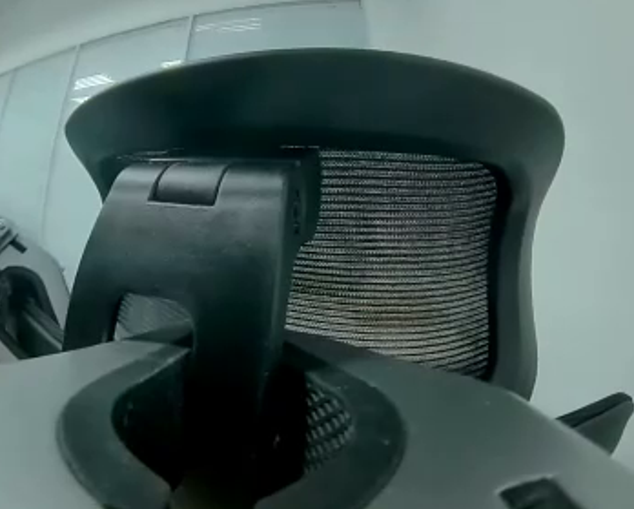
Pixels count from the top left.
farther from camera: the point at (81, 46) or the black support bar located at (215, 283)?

point at (81, 46)

